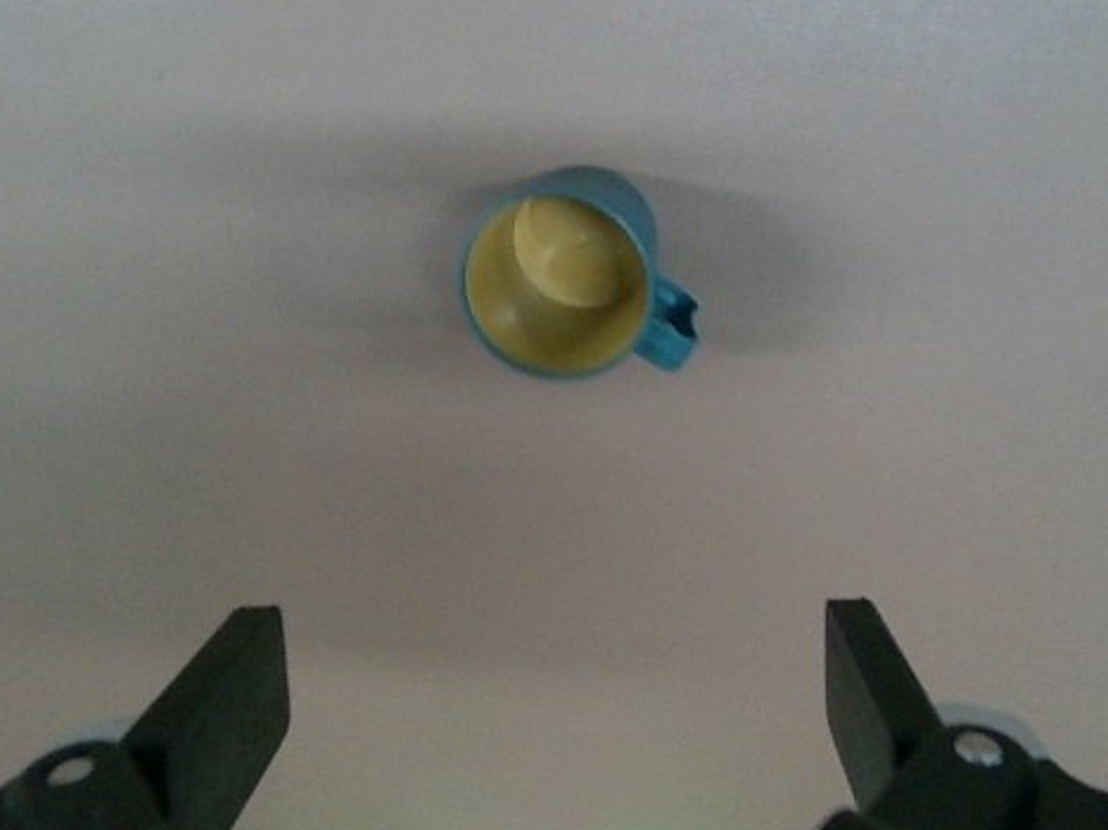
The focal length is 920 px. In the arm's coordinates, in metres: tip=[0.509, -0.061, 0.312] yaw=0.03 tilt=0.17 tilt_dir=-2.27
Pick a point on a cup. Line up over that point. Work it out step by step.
Cup: pixel (563, 290)
Spot straight below the gripper: (664, 246)
Gap right in the picture ≈ -0.053 m
Gap up in the picture ≈ -0.023 m
Picture right, in the arm's axes = (cos(yaw), sin(yaw)) = (cos(0.03), sin(0.03)) = (1.000, 0.030)
Picture up, in the arm's axes = (-sin(yaw), cos(yaw)) = (-0.030, 1.000)
Move = gap right * picture right + gap up * picture up = -0.053 * (1.000, 0.030) + (-0.023) * (-0.030, 1.000) = (-0.052, -0.025) m
Target = tip + move = (0.509, -0.061) + (-0.052, -0.025) = (0.457, -0.086) m
Length of the move = sqrt((-0.052)^2 + (-0.025)^2) = 0.058 m
Lined up to begin with (within 0.02 m)? 0.058 >= 0.02, so no
